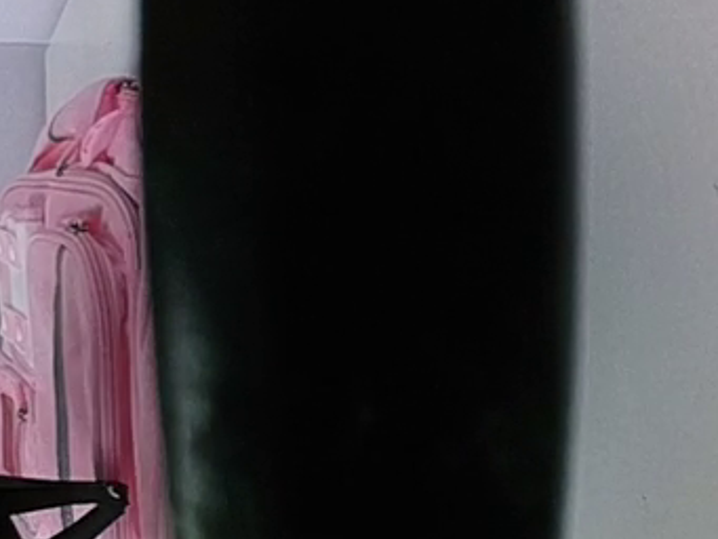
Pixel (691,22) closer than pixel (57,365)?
Yes
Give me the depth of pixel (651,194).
6.8 inches
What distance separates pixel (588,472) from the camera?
7.6 inches
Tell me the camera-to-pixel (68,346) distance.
14.6 inches
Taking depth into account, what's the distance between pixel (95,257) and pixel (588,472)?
10.2 inches
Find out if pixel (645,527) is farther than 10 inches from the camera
No
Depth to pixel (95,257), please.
13.7 inches
